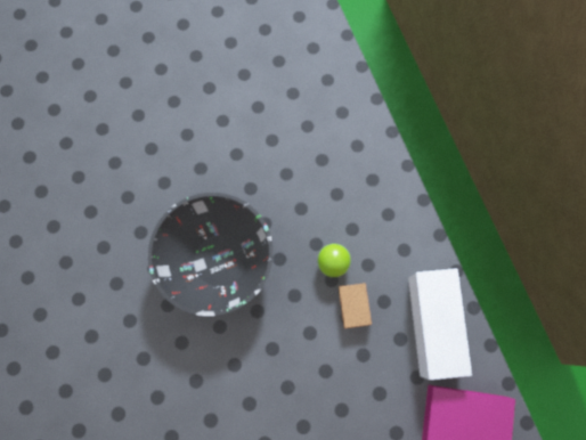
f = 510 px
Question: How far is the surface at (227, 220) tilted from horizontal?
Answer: 52 deg

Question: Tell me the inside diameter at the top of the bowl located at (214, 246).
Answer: 14.3 cm

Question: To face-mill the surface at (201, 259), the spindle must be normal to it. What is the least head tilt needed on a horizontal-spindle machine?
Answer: 90 deg

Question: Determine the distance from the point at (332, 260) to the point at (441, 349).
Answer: 17.0 cm

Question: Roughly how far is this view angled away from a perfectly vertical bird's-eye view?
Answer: 14 deg

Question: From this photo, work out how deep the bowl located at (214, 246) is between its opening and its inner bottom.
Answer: 6.1 cm

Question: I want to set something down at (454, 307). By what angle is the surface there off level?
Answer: 0 deg

